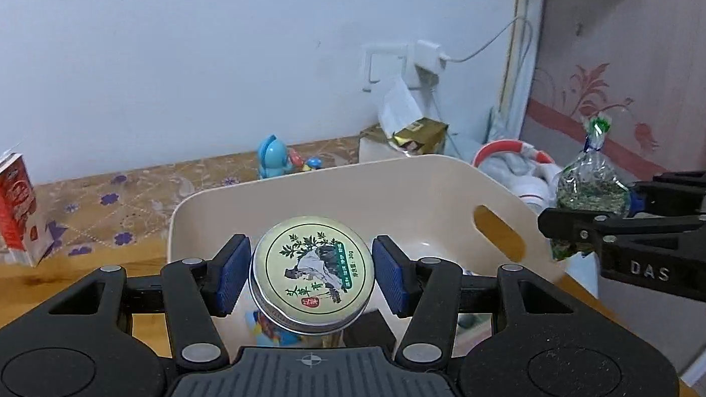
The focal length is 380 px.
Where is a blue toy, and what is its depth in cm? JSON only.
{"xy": [272, 153], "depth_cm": 52.2}
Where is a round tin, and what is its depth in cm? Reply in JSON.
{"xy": [311, 277], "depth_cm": 13.4}
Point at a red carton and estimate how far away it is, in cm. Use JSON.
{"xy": [4, 182], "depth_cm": 30.4}
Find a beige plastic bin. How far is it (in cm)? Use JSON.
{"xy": [423, 202], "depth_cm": 40.4}
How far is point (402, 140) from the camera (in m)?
0.545
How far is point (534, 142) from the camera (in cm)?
77.8
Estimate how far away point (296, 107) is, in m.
0.648
